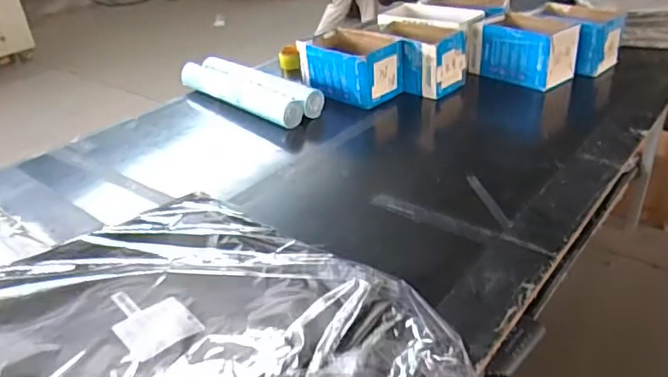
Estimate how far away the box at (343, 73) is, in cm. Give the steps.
Opposite edges: (300, 67), (403, 67)
Physical size ~ 31.3 cm
Apparent size = 403 - 300 = 103 px
Focal length ~ 560 px
Distance from the camera = focal length * physical size / apparent size = 560 * 31.3 / 103 = 170.2 cm
